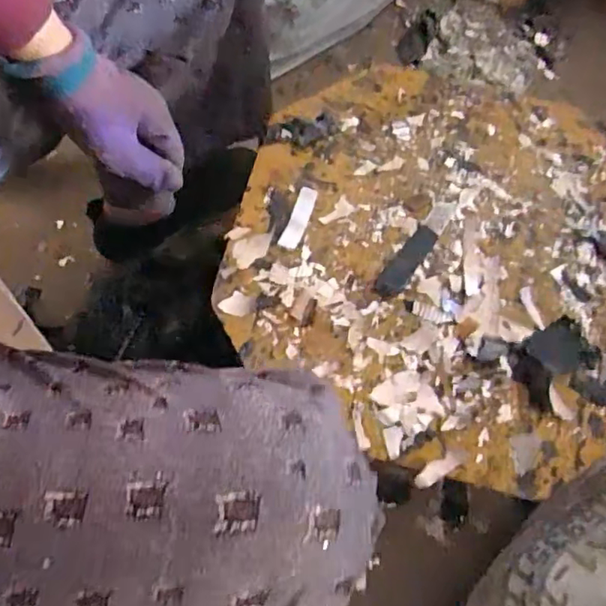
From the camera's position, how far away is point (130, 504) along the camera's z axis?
0.218m

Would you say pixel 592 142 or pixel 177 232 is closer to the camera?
pixel 592 142

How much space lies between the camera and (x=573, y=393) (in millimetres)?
449

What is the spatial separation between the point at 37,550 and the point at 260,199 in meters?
0.344

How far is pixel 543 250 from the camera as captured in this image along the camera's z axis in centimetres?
49.3

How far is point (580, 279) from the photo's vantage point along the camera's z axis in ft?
1.596

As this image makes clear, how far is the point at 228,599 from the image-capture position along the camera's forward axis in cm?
21.9

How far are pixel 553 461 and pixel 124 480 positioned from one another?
33.5 cm

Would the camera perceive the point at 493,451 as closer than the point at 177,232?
Yes

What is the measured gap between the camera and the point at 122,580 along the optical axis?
215 millimetres

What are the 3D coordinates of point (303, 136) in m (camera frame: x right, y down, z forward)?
(0.000, -0.150, 0.523)

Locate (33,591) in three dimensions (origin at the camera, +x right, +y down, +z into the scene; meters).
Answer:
(-0.103, 0.110, 0.220)

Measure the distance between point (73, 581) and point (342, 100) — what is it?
46.2 cm

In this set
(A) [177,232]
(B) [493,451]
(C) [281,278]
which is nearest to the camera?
(B) [493,451]

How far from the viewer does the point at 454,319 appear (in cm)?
46.4

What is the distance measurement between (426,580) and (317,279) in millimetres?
400

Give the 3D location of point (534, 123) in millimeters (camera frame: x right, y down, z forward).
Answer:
(215, -167, 538)

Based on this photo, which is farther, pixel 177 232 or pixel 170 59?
pixel 177 232

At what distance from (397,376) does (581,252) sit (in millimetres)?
199

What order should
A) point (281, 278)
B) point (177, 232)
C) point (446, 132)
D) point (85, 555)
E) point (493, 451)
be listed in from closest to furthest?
1. point (85, 555)
2. point (493, 451)
3. point (281, 278)
4. point (446, 132)
5. point (177, 232)

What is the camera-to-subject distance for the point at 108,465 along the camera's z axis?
22.5 cm

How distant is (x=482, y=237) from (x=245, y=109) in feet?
1.051

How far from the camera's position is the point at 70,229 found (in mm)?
786
